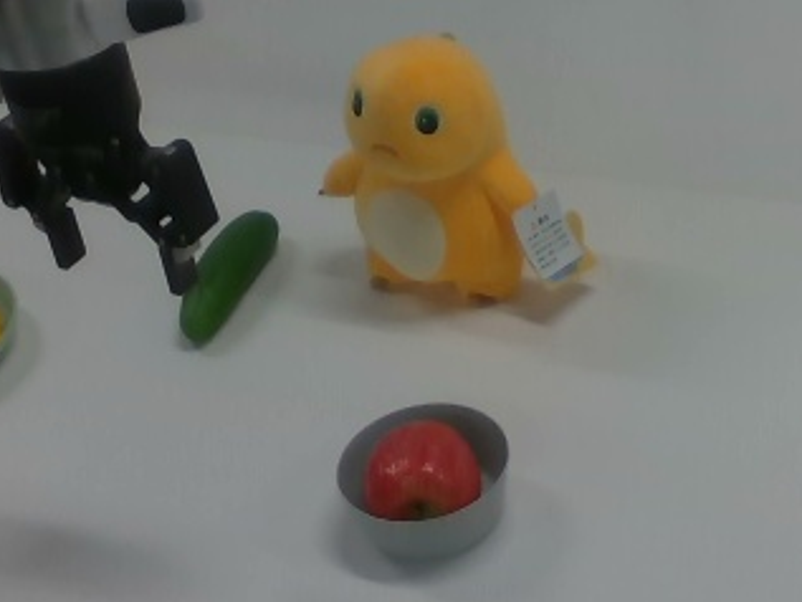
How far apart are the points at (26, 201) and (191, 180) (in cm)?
13.6
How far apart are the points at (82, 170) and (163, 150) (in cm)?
5.4
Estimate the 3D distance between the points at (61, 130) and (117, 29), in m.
0.069
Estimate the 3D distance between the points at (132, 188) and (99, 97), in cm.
6.8
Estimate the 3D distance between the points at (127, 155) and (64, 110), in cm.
4.9
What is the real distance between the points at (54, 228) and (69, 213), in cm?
1.6
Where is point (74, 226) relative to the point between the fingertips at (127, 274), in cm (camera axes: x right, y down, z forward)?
-3.7, -3.1, 1.3
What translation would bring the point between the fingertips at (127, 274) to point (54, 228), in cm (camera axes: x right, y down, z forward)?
-4.6, -2.9, -0.4
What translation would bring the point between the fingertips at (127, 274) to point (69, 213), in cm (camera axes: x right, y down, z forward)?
-3.9, -3.9, 0.6
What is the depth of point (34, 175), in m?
0.984
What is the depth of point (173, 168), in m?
0.895
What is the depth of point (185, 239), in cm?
91.4
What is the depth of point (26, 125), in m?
0.886
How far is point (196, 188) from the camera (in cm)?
91.3
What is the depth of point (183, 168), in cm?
90.3
